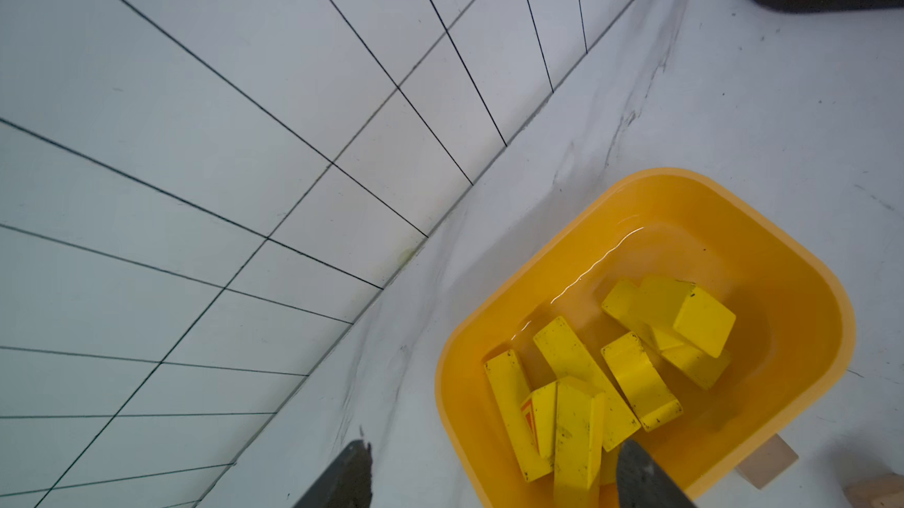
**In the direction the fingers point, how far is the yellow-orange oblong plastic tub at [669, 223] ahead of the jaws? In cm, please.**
20.8 cm.

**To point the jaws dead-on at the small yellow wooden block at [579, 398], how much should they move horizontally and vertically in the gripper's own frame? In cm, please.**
Right: 6.4 cm / down: 9.5 cm.

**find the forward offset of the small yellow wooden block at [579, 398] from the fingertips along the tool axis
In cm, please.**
10.6 cm.

